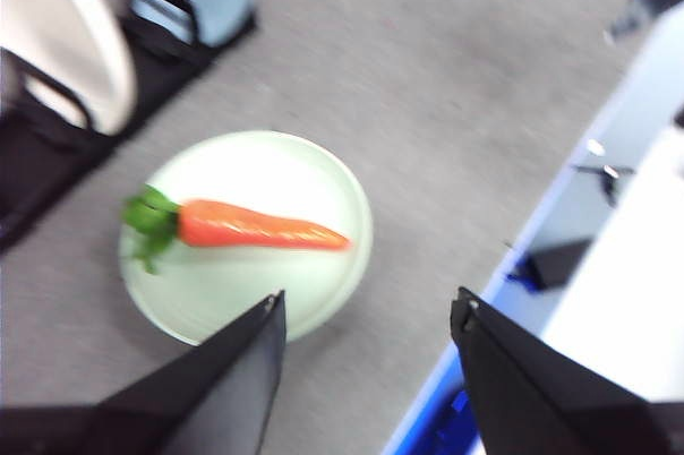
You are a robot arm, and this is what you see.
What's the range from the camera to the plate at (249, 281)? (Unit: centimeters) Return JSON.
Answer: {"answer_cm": 43.1}
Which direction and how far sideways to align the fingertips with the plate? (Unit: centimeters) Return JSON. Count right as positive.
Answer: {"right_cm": -10.2}
